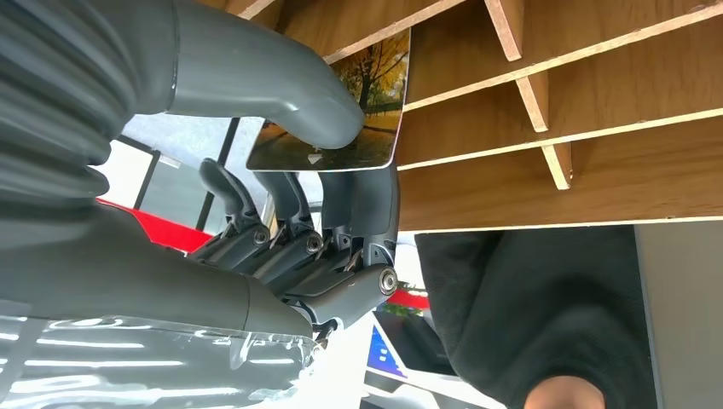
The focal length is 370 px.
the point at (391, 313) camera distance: 1.21 m
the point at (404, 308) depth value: 1.23 m
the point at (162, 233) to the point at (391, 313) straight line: 0.76 m
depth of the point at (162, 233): 0.70 m
